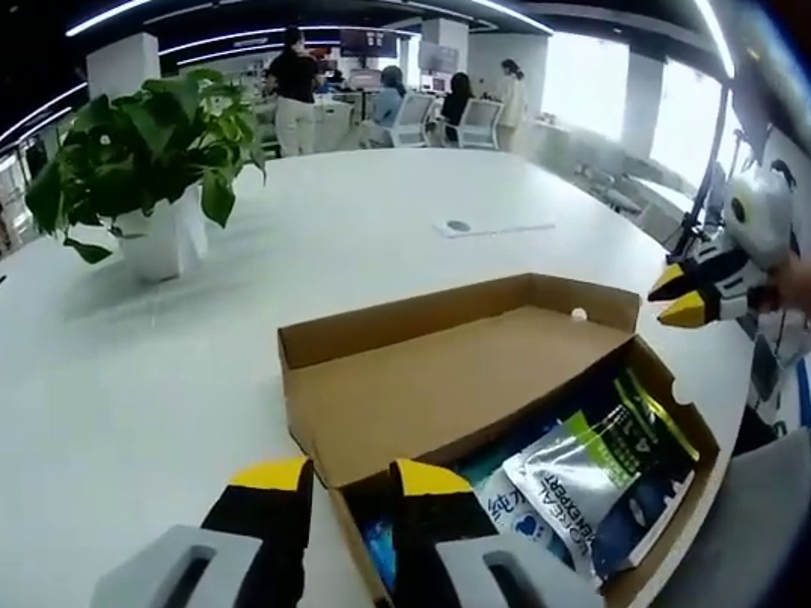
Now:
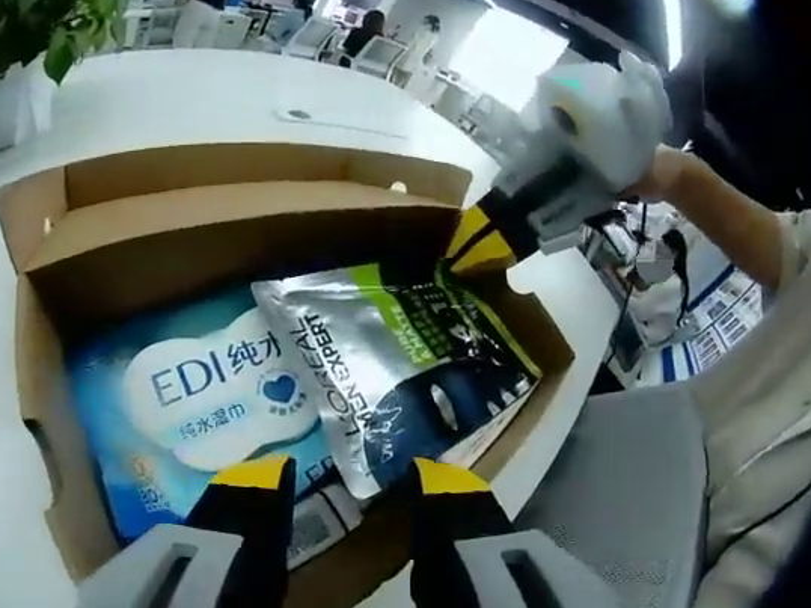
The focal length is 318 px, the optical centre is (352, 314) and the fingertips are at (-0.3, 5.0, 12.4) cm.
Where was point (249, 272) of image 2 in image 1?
[493, 441]
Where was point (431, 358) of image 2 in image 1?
[628, 478]
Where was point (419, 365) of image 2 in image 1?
[621, 488]
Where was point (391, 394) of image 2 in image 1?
[606, 519]
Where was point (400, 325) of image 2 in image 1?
[605, 460]
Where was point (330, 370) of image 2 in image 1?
[567, 513]
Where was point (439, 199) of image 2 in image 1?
[619, 328]
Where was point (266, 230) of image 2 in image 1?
[512, 417]
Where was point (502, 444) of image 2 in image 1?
[674, 526]
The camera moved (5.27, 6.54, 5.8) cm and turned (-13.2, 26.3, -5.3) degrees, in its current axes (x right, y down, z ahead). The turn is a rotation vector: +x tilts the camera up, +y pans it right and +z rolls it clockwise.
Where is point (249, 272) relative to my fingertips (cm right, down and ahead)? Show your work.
Same point in image 1: (493, 441)
Lens distortion: too large to triangulate
Estimated depth ≈ 16.8 cm
Right of the camera ≈ -5.7 cm
Down from the camera ≈ -2.3 cm
Offset = (right, down, depth) - fingertips = (-5.7, -2.3, 16.8) - (-0.3, 5.0, 12.4) = (-5.4, -7.3, 4.4) cm
Between the fingers? no
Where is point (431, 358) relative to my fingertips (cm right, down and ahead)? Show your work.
Same point in image 1: (628, 478)
Lens distortion: too large to triangulate
Estimated depth ≈ 16.8 cm
Right of the camera = (x - centre x) × depth / focal length = (431 - 352) × 16.8 / 318 = 4.2 cm
Down from the camera = (y - centre y) × depth / focal length = (358 - 314) × 16.8 / 318 = 2.3 cm
Offset = (right, down, depth) - fingertips = (4.2, 2.3, 16.8) - (-0.3, 5.0, 12.4) = (4.5, -2.7, 4.4) cm
Between the fingers? no
